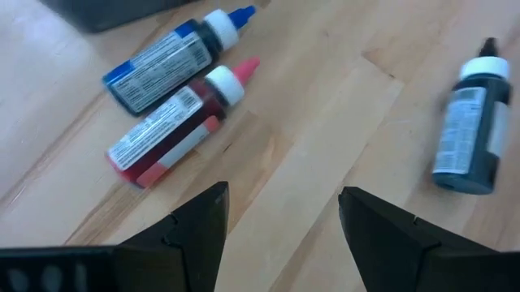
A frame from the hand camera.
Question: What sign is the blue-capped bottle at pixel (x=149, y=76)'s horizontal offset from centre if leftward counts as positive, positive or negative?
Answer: positive

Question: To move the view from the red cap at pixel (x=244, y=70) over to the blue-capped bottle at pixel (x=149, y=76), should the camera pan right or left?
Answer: left

